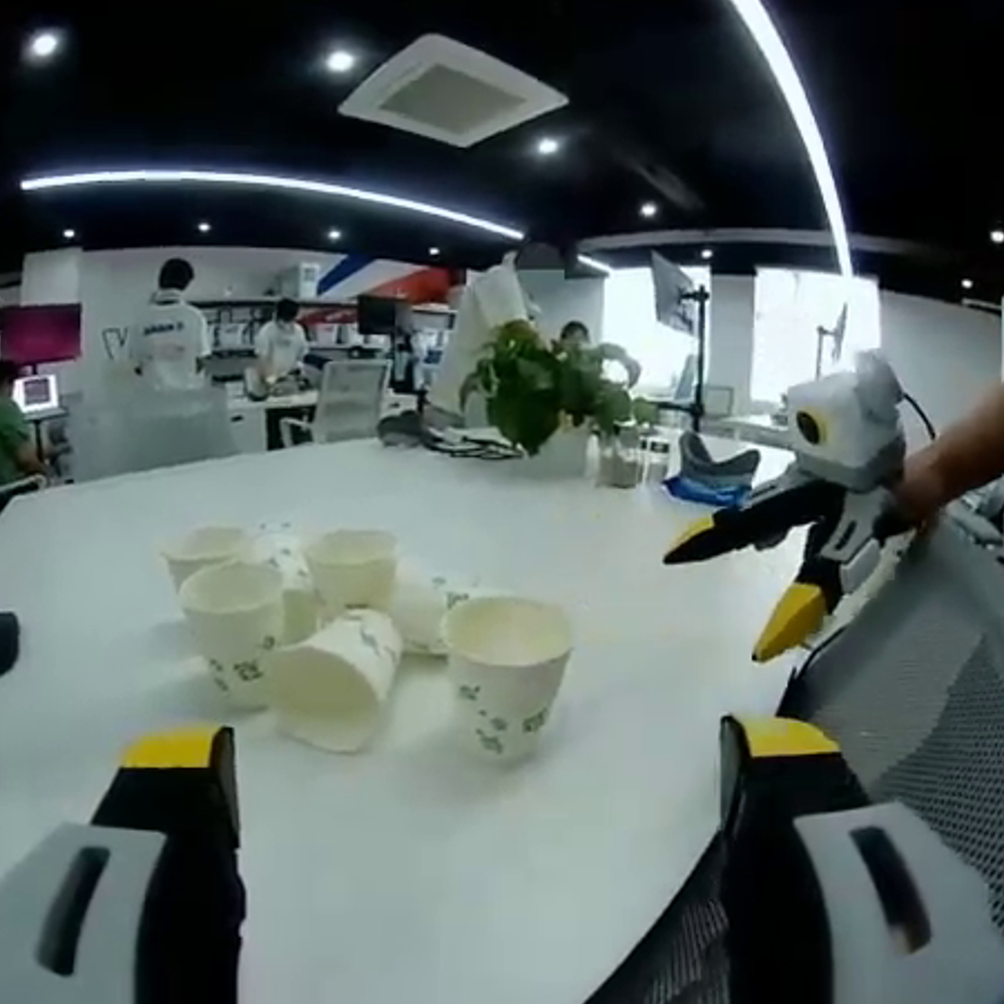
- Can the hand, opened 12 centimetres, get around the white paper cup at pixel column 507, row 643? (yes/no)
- Yes.
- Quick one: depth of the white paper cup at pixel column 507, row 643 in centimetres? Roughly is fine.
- I'd say 27 centimetres.
